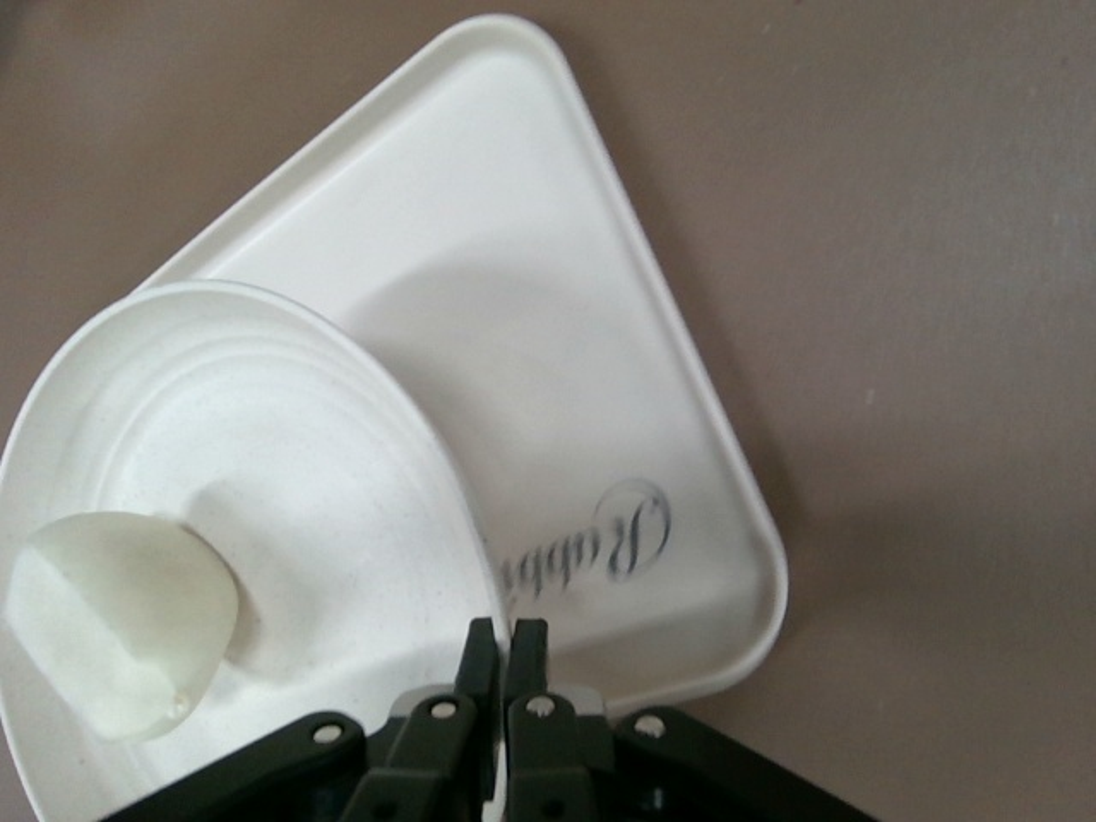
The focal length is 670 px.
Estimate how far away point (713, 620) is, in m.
0.195
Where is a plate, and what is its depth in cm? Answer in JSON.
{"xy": [259, 480], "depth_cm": 20.3}
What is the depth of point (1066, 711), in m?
0.161
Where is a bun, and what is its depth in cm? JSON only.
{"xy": [122, 625], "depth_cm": 18.0}
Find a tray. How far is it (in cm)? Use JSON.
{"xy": [565, 343], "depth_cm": 21.0}
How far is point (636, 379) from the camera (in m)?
0.201
